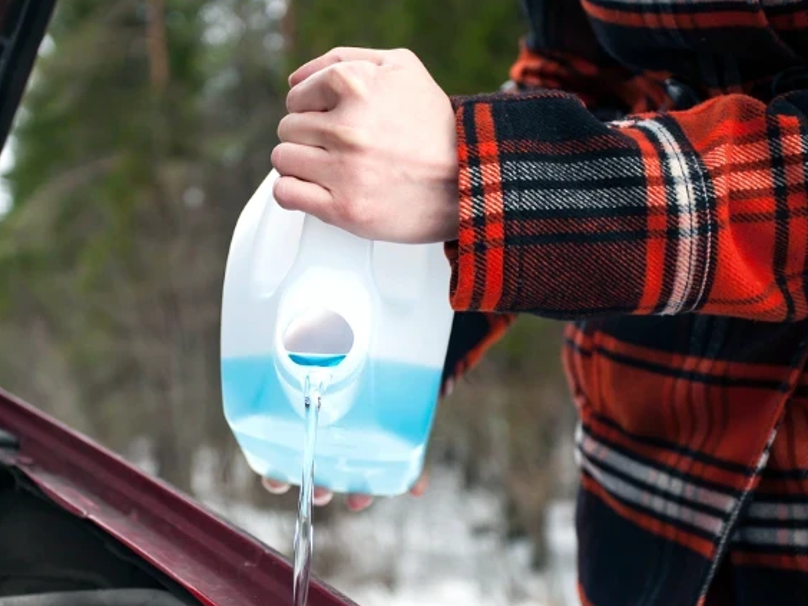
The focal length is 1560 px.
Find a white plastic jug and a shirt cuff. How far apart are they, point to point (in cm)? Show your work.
White plastic jug: at (333, 341), depth: about 95.0 cm
Shirt cuff: at (480, 214), depth: about 74.7 cm
Difference across the image: about 8.8 cm
Depth difference = 95.0 - 74.7 = 20.3 cm
Distance = sqrt(difference across the image^2 + depth difference^2) = sqrt(8.8^2 + 20.3^2) = 22.1 cm
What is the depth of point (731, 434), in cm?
91.6
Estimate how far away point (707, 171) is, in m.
0.772
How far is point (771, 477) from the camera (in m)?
0.911
